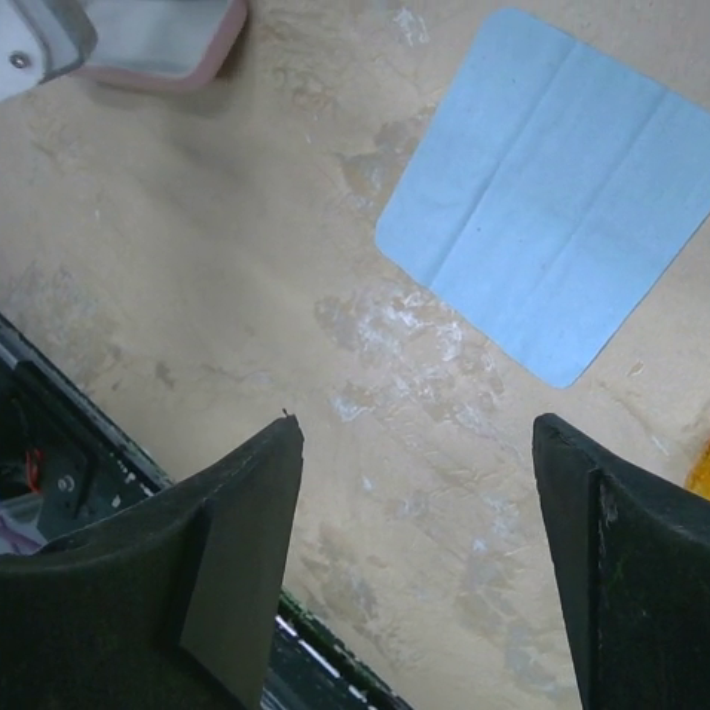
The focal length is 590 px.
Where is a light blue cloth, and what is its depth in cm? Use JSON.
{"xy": [562, 190], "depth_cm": 27.3}
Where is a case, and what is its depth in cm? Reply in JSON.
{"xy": [153, 57], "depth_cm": 38.8}
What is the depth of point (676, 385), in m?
0.261
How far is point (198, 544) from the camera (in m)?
0.085
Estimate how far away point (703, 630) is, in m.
0.061
